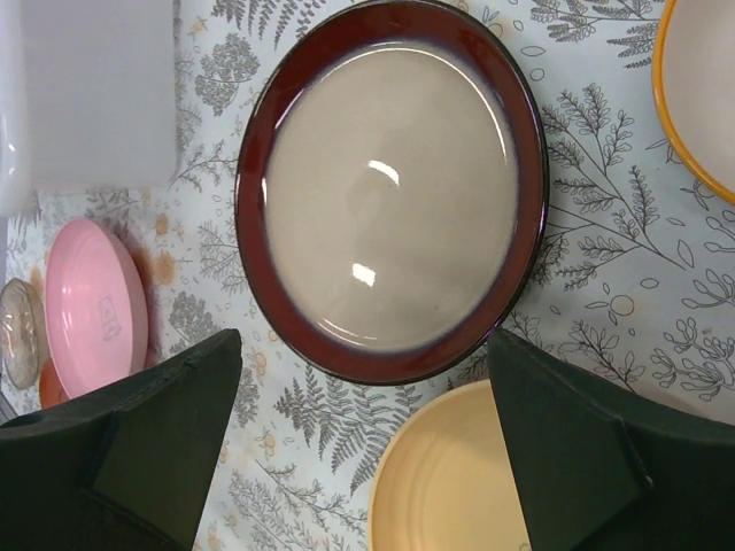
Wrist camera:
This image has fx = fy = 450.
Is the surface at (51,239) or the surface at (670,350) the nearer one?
surface at (670,350)
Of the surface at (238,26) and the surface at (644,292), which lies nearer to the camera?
surface at (644,292)
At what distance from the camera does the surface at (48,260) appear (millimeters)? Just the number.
482
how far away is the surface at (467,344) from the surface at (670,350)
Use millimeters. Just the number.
81
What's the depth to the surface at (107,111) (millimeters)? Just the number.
314
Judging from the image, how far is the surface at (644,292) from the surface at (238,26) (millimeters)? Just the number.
313
